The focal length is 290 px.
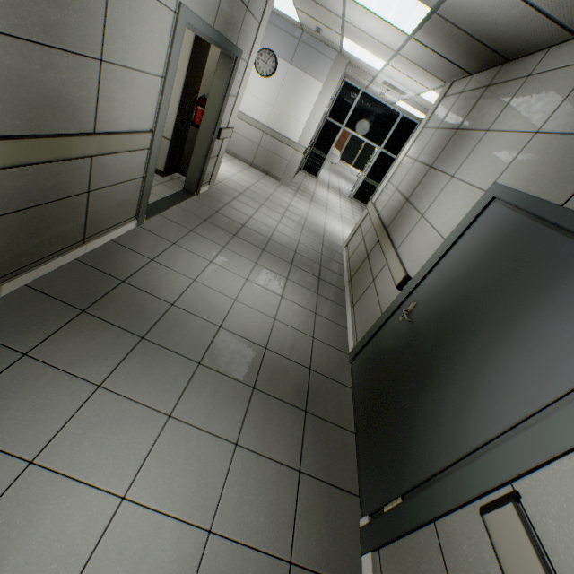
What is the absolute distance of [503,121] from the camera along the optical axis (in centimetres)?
267

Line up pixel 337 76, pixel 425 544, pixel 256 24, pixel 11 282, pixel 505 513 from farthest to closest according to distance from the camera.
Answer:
1. pixel 337 76
2. pixel 256 24
3. pixel 11 282
4. pixel 425 544
5. pixel 505 513

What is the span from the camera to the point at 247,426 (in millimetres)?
2148

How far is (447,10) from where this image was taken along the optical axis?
2.80m

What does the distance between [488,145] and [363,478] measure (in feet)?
10.3

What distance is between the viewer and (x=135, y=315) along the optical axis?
2480 mm

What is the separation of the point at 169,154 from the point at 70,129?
300 cm

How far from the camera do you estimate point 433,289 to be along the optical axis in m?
2.44

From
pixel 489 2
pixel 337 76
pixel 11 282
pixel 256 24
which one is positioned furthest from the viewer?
pixel 337 76

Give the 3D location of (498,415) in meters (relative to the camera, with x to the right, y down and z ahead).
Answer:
(1.05, 0.64, 1.43)

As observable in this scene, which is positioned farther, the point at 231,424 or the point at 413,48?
the point at 413,48

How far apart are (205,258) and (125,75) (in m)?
1.91

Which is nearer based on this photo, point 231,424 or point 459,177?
point 231,424

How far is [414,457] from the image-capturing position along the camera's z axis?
1.79m

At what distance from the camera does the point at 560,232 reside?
5.24 feet

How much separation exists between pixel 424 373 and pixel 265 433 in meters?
1.26

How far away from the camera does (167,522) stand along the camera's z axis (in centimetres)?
153

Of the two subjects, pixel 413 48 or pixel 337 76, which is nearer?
pixel 413 48

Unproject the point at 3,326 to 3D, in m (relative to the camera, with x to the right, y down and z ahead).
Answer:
(-1.91, 0.26, 1.93)

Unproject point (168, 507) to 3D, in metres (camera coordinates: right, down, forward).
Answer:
(-0.66, 1.21, 1.58)

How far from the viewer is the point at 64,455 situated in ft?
5.11

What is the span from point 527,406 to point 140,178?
367cm

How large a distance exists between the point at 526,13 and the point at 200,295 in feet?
12.1
